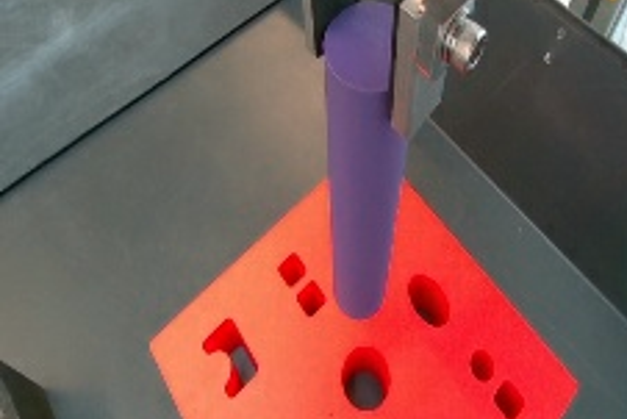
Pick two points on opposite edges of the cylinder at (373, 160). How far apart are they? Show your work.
True span ≈ 3.0 cm
Opposite edges: (327, 162), (402, 159)
Span in pixels = sqrt((402 - 327)^2 + (162 - 159)^2) = 75 px
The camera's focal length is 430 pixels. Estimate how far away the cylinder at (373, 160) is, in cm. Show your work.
Depth = focal length * true span / span in pixels = 430 * 3.0 / 75 = 17.2 cm
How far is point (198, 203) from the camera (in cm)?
43.7
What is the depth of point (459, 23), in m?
0.118
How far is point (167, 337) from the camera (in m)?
0.326
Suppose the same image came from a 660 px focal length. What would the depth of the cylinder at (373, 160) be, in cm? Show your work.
Depth = focal length * true span / span in pixels = 660 * 3.0 / 75 = 26.4 cm
